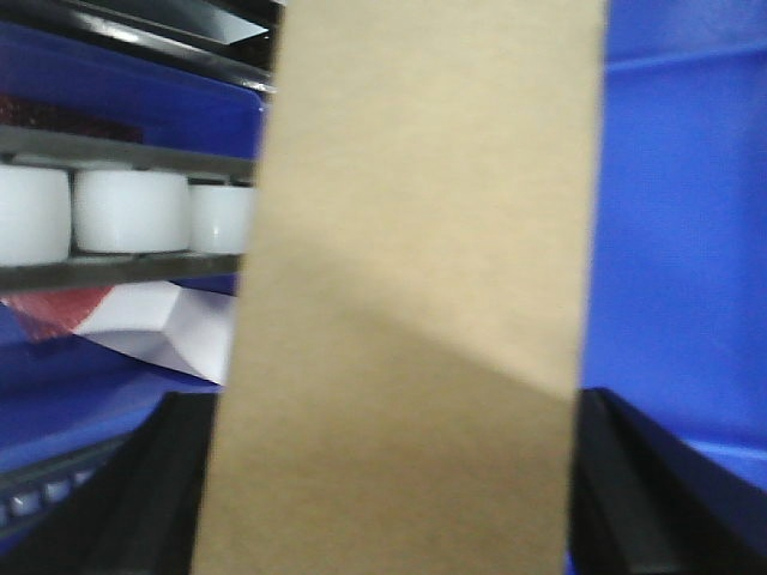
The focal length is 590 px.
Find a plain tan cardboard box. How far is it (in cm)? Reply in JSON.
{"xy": [392, 436], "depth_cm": 8.2}
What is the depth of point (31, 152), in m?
0.187
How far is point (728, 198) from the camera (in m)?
0.275
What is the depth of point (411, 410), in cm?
8.2
